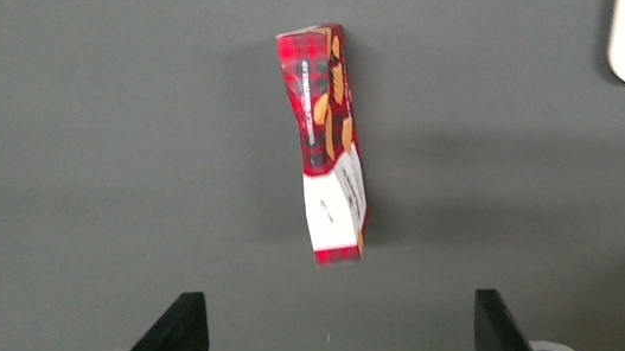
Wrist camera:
Input: what move, relative to the hand itself, reaches the box at (327, 142)
A rough figure will do.
Output: Left 0.03 m; up 0.01 m; forward 0.26 m
